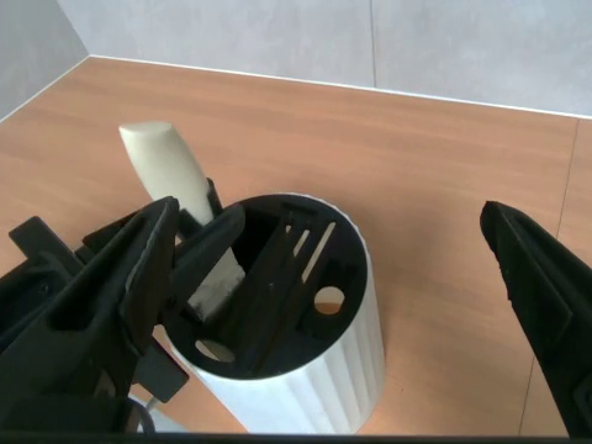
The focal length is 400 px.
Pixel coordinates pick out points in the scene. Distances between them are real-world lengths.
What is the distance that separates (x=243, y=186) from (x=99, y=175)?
315mm

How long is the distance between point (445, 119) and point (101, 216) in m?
0.59

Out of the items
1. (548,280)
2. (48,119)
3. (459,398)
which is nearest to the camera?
(548,280)

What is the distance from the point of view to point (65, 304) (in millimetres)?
80

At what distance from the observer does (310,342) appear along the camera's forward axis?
0.802 ft

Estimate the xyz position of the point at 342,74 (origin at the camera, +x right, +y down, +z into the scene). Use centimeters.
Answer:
(8.5, -27.0, 73.5)

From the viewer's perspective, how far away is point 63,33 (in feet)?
3.23

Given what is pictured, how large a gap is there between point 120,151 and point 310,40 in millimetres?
420

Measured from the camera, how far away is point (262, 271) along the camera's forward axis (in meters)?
0.28

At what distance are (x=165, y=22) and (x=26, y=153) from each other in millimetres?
420

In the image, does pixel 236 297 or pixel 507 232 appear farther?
pixel 236 297

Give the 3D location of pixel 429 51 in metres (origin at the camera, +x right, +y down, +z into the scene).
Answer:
(0.208, -0.265, 0.619)

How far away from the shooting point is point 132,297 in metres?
0.09

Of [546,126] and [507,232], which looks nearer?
[507,232]

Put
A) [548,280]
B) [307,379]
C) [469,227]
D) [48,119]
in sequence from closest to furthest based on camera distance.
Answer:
[548,280], [307,379], [469,227], [48,119]

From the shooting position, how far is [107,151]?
2.665ft

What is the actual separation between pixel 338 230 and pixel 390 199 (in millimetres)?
285

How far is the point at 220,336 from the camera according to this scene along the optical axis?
260mm

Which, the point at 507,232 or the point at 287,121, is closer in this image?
the point at 507,232

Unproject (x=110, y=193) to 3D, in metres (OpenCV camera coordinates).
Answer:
(-0.331, -0.051, 0.722)

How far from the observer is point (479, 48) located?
581 millimetres

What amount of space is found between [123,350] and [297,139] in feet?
2.05

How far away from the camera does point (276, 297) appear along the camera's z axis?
27.0 centimetres
